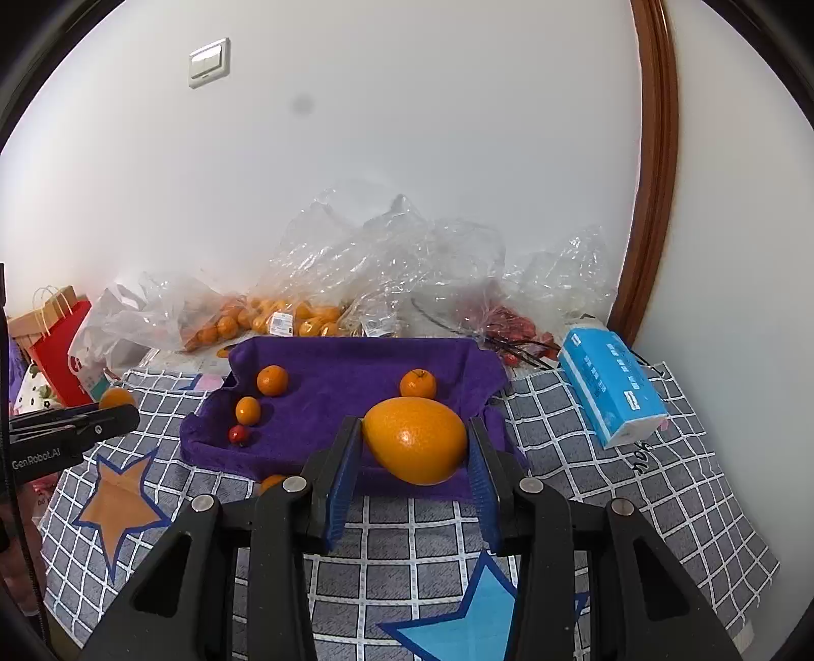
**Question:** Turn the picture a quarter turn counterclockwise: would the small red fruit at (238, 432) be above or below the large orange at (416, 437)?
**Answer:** below

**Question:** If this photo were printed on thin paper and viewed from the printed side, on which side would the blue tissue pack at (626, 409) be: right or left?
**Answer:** right

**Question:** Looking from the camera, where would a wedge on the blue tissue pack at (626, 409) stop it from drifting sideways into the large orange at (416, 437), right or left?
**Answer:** left

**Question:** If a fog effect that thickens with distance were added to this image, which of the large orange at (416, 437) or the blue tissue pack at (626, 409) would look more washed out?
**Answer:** the blue tissue pack

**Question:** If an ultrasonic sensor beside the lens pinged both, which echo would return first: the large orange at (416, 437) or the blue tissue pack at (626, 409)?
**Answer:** the large orange

